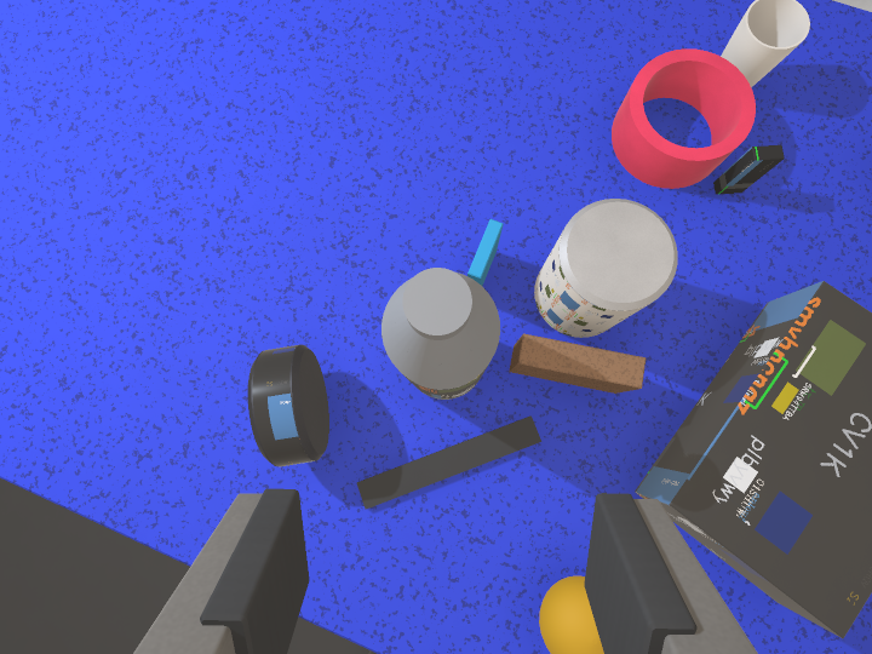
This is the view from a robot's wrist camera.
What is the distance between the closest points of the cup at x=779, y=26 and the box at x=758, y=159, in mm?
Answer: 71 mm.
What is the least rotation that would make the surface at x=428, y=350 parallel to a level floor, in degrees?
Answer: 64 degrees.
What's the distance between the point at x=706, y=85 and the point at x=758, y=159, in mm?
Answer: 91 mm.
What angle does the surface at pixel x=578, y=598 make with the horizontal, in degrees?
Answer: 51 degrees.
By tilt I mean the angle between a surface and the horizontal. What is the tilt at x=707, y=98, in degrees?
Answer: 90 degrees.
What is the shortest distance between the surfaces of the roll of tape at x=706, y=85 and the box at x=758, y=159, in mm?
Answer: 7 mm.
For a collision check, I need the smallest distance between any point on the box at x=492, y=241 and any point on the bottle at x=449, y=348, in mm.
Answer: 24 mm.
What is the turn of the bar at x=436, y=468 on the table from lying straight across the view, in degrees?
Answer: 21 degrees.
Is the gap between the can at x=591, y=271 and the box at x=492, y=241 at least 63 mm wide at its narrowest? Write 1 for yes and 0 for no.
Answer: 0
